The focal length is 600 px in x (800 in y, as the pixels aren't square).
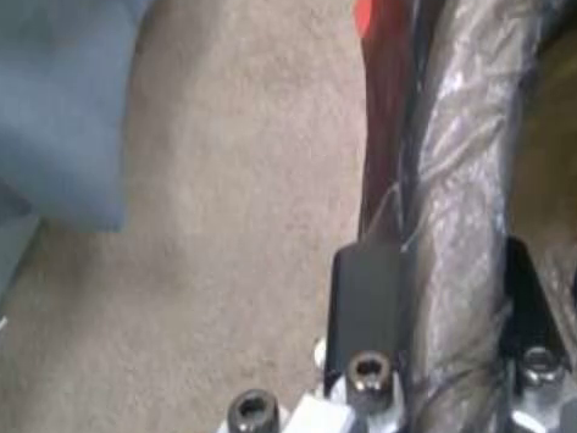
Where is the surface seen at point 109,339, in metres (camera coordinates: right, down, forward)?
(-0.131, 0.068, 0.462)

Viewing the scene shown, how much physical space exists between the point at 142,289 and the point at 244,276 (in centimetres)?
7.9

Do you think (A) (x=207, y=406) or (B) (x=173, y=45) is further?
(B) (x=173, y=45)

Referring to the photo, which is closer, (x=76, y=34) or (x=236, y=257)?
(x=76, y=34)

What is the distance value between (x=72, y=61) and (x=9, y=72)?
4.9cm

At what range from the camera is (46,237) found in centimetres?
51.2

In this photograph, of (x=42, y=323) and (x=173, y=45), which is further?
(x=173, y=45)

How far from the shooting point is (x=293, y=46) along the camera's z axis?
0.649 meters

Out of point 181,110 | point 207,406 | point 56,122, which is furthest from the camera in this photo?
point 181,110

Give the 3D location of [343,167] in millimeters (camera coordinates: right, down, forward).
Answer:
(53, -35, 567)

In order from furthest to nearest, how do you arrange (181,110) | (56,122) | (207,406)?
(181,110) > (207,406) > (56,122)

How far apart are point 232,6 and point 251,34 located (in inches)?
1.64

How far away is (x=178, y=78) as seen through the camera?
610mm

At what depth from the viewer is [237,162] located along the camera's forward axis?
1.830 ft

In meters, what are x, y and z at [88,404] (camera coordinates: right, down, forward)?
(-0.137, 0.098, 0.437)

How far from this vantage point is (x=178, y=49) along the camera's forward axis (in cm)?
63.4

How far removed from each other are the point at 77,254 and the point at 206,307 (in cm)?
11.1

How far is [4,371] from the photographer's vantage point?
44.6 centimetres

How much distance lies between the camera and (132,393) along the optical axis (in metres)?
0.442

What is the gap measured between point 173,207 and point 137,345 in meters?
0.104

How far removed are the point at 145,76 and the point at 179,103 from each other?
0.147 ft

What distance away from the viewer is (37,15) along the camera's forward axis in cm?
32.6

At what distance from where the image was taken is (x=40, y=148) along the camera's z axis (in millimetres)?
322
